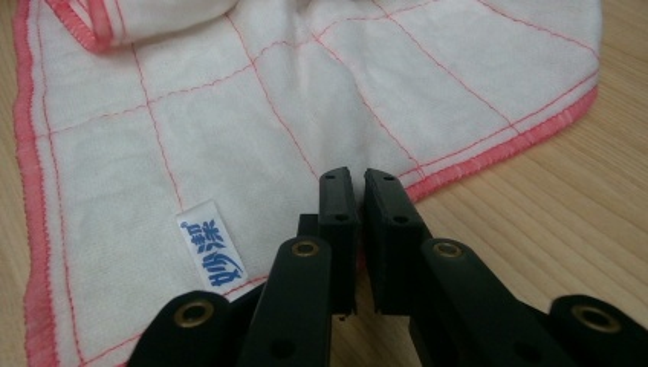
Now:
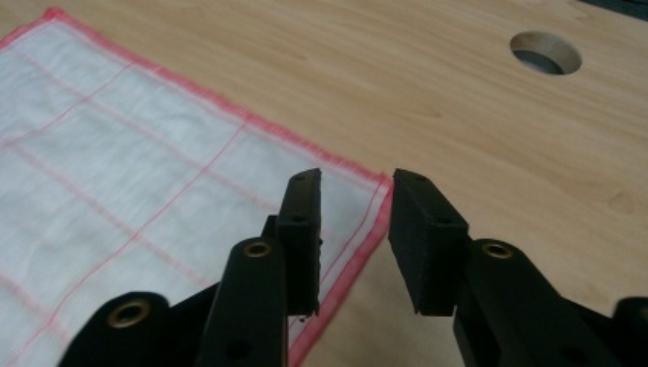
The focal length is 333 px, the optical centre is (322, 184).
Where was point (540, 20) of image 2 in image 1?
out of view
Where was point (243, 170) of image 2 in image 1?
[556, 46]
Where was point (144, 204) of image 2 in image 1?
[456, 51]
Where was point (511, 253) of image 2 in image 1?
on the gripper
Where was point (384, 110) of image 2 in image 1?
out of view
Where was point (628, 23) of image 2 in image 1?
out of view
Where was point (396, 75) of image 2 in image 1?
out of view
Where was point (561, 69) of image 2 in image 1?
out of view
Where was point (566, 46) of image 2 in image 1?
out of view
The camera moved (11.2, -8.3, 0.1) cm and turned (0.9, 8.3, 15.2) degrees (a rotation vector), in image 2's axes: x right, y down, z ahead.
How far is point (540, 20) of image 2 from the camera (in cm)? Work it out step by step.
Same point in image 1: out of view, so can't triangulate
Depth by eye ≈ 25.7 cm
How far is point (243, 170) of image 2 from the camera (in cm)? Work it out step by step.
Same point in image 1: (556, 46)
Lens distortion: small
Corrected for the turn = (556, 46) rotated by (-0.9, -8.3, -15.2) degrees = (451, 16)
Parallax in x = 451 − 243 = 208 px
Pixels from centre = 451 − 322 = 129 px
Depth = (focal length × move right − pixels from centre × move ahead) ÷ parallax = (333 × 11.2 − 129 × 0.1) ÷ 208 = (3729.6 − 12.9) ÷ 208 = 3716.7 ÷ 208 = 17.9 cm
